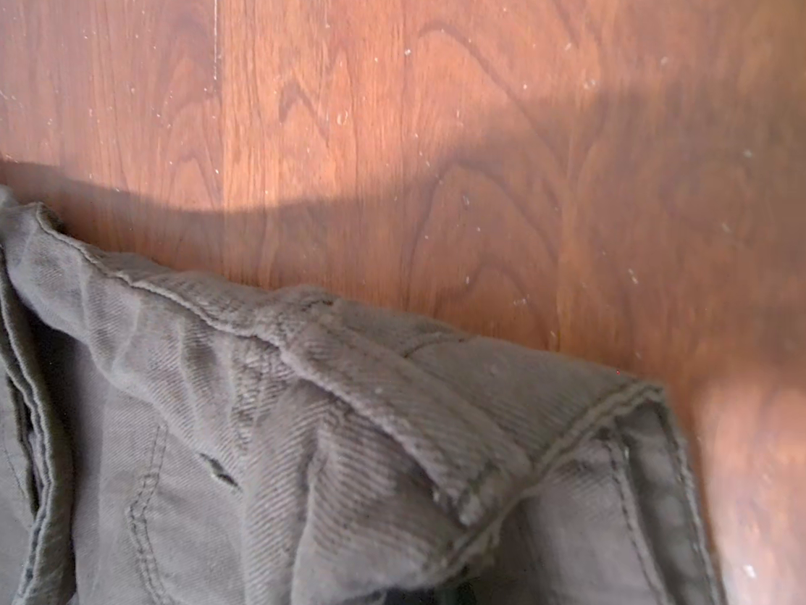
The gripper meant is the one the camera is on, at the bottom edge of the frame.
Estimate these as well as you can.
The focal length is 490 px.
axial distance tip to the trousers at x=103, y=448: 13.2 cm
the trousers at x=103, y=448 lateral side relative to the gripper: left
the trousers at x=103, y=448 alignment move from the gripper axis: 17.9 cm left, then 8.8 cm down
